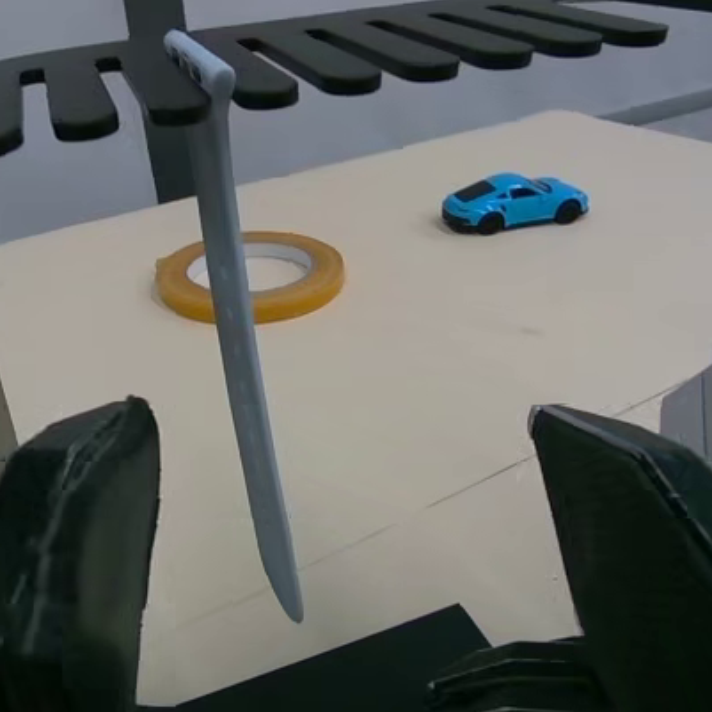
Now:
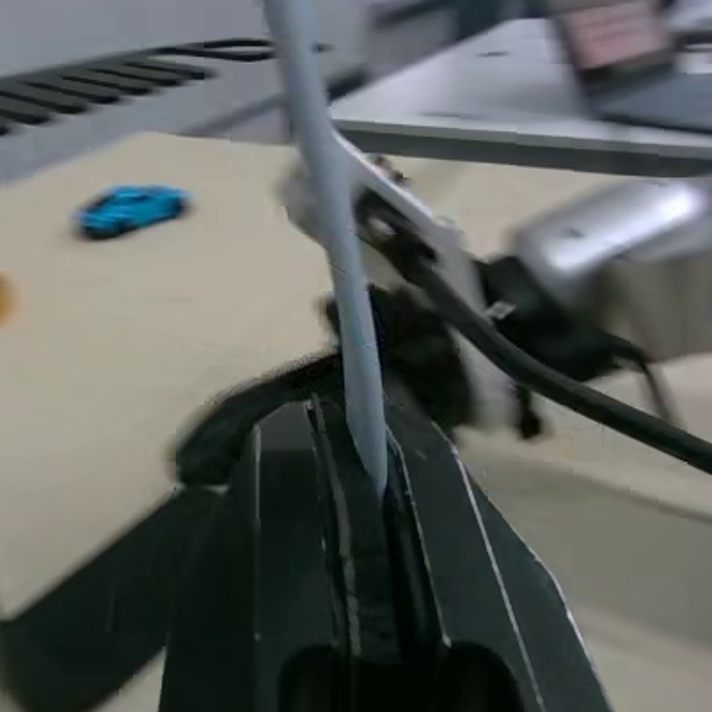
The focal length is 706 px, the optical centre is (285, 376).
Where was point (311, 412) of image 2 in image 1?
on the gripper
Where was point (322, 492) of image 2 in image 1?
on the gripper
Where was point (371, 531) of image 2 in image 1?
on the gripper
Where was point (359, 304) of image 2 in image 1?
moved
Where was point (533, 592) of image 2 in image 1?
on the gripper
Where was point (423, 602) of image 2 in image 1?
on the gripper
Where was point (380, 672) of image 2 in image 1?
on the gripper
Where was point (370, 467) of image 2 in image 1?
moved
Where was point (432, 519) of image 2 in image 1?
on the gripper
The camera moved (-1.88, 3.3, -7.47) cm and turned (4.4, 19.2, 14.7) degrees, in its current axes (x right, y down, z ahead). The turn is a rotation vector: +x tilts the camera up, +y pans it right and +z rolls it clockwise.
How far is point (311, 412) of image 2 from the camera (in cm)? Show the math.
Match in image 1: it moves with the camera, so can't triangulate
Depth by eye ≈ 8.1 cm
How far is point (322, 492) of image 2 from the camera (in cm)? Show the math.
Match in image 1: it moves with the camera, so can't triangulate
Depth by eye ≈ 6.9 cm
